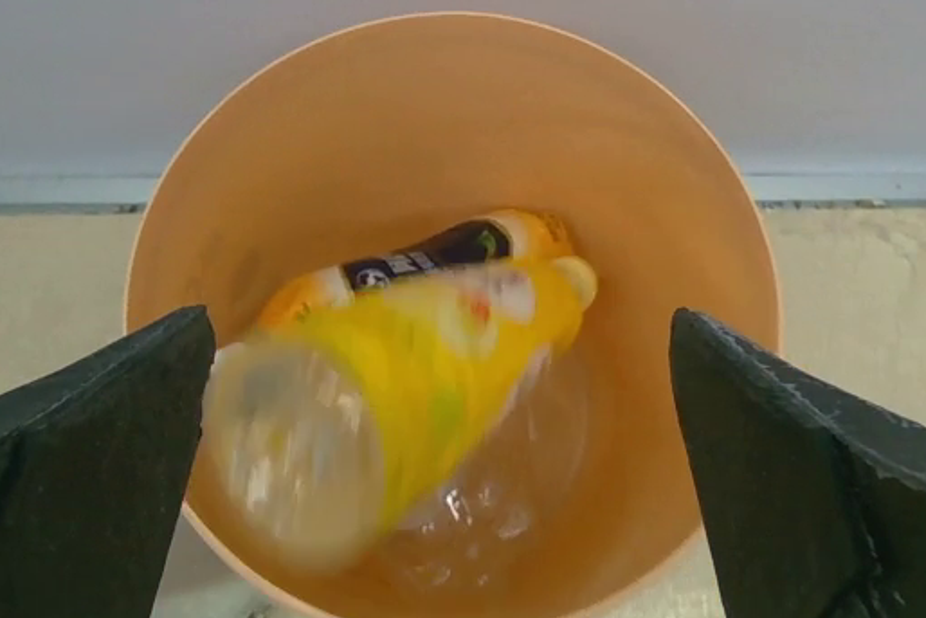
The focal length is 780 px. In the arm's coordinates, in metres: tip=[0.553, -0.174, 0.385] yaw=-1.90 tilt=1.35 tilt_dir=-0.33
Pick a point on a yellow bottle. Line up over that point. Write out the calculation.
Yellow bottle: at (427, 363)
Spot straight below the gripper: (437, 469)
Error right in the picture ≈ -0.004 m
Error up in the picture ≈ 0.038 m
Picture right, in the arm's axes = (cos(yaw), sin(yaw)) = (cos(-1.90), sin(-1.90)) = (-0.323, -0.946)
Picture up, in the arm's axes = (-sin(yaw), cos(yaw)) = (0.946, -0.323)
Move = error right * picture right + error up * picture up = -0.004 * (-0.323, -0.946) + 0.038 * (0.946, -0.323) = (0.037, -0.008) m
New position = tip + move = (0.553, -0.174) + (0.037, -0.008) = (0.590, -0.182) m
Distance to move = sqrt(0.037^2 + (-0.008)^2) = 0.038 m
Lined up before moving (within 0.02 m)? 0.038 >= 0.02, so no
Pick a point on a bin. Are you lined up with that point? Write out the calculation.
Bin: at (454, 29)
Spot straight below the gripper: (437, 469)
Error right in the picture ≈ 0.003 m
Error up in the picture ≈ 0.169 m
Picture right, in the arm's axes = (cos(yaw), sin(yaw)) = (cos(-1.90), sin(-1.90)) = (-0.323, -0.946)
Picture up, in the arm's axes = (-sin(yaw), cos(yaw)) = (0.946, -0.323)
Move = error right * picture right + error up * picture up = 0.003 * (-0.323, -0.946) + 0.169 * (0.946, -0.323) = (0.159, -0.057) m
New position = tip + move = (0.553, -0.174) + (0.159, -0.057) = (0.712, -0.231) m
Distance to move = sqrt(0.159^2 + (-0.057)^2) = 0.169 m
Lined up (within 0.02 m)? 0.169 >= 0.02, so no
